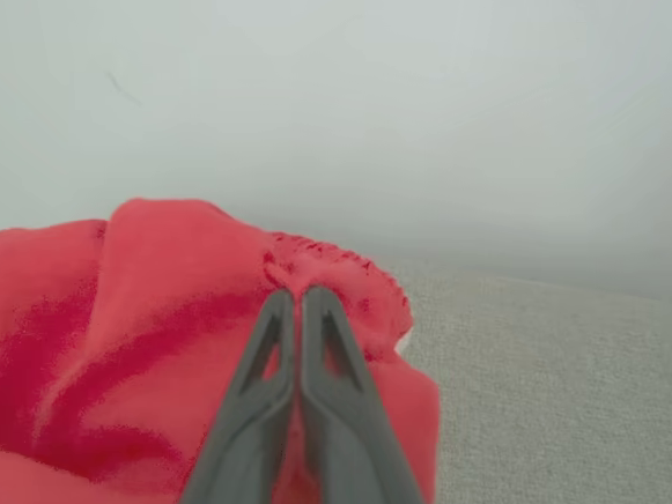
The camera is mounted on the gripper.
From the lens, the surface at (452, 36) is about 41 centimetres away.
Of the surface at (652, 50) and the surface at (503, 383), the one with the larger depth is the surface at (652, 50).
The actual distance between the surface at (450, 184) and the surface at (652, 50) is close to 16 centimetres.
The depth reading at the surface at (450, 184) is 48 centimetres.
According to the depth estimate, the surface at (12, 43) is 44 centimetres from the camera.
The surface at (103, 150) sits 49 centimetres from the camera.
